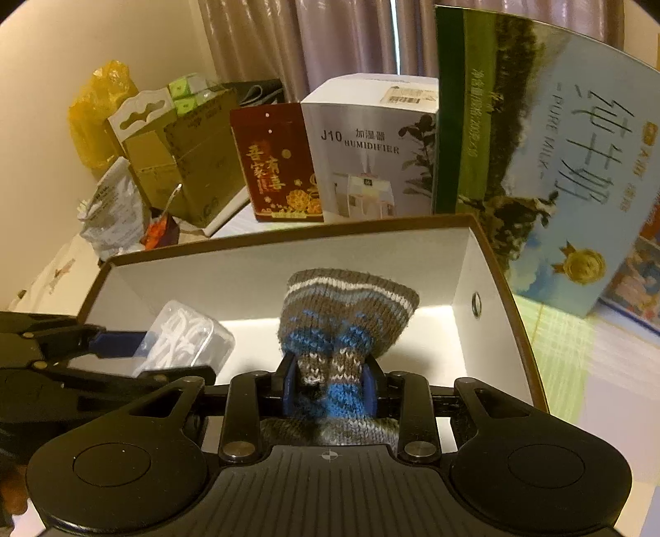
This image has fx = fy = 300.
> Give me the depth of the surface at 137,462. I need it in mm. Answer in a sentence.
The camera is separated from the surface at 137,462 by 45 millimeters.
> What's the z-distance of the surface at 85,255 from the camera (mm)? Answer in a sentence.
The camera depth at the surface at 85,255 is 1012 millimeters.
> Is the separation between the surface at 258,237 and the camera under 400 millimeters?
yes
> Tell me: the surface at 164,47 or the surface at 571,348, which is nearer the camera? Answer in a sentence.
Out of the surface at 164,47 and the surface at 571,348, closest to the camera is the surface at 571,348.
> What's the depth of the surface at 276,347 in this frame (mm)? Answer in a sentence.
The z-distance from the camera to the surface at 276,347 is 300 millimeters.
